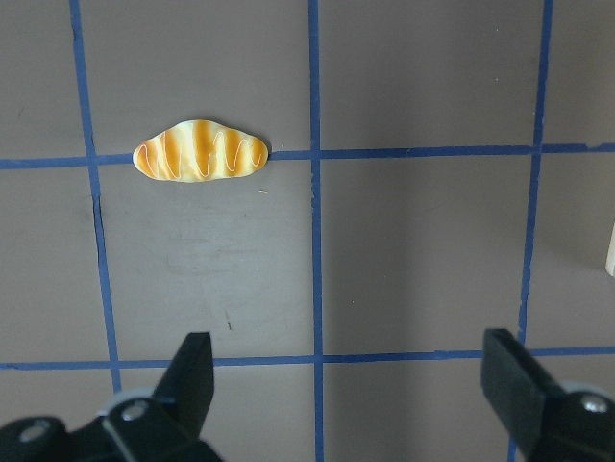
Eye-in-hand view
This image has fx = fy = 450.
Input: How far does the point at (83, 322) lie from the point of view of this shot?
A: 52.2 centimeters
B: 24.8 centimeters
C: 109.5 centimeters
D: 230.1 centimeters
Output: A
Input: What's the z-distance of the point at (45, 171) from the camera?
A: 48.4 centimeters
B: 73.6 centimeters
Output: A
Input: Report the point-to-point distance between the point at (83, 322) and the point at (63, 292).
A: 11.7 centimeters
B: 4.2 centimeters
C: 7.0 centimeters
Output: B
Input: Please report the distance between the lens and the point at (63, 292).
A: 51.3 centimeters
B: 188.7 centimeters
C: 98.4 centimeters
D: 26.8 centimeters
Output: A
